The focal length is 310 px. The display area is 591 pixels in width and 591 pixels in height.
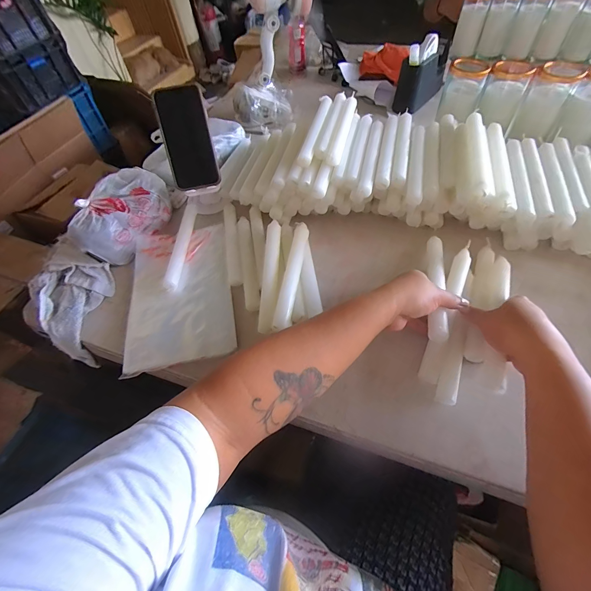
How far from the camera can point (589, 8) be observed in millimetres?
790

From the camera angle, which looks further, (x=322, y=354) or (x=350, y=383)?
(x=350, y=383)

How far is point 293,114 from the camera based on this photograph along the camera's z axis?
0.80 metres

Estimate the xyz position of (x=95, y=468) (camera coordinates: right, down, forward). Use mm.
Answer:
(-138, 119, 211)

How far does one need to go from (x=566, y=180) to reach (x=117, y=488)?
65.7 centimetres

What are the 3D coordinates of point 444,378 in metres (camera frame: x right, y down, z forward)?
(0.178, 0.099, 0.367)

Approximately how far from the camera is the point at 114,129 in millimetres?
2175

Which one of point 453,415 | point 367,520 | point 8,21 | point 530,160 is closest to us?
point 453,415

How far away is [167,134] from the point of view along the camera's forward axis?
1.747ft

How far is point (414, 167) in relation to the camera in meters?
0.48

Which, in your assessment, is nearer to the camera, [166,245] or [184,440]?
[184,440]

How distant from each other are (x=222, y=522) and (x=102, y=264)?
1.495ft

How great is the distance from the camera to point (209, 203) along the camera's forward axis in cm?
62.1

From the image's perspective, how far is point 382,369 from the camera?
1.266ft

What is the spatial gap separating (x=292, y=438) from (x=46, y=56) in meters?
2.10

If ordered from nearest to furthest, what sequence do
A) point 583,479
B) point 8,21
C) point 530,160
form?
point 583,479 < point 530,160 < point 8,21

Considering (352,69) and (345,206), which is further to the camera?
(352,69)

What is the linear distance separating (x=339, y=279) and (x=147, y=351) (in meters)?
0.30

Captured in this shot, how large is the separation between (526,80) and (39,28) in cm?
215.8

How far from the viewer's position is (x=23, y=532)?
0.17 m

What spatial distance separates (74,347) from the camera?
1.537 ft

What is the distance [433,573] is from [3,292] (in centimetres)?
126.1

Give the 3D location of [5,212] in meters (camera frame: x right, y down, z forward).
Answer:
(-1.320, -0.380, 1.399)
